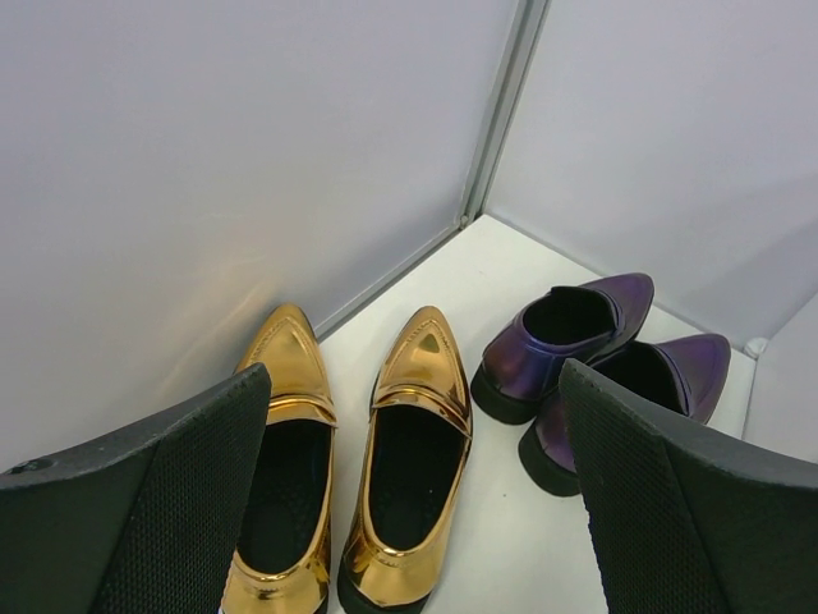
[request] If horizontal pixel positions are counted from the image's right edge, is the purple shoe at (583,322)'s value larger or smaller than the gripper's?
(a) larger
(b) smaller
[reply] b
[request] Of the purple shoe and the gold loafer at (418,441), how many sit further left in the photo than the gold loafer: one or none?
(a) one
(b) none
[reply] b
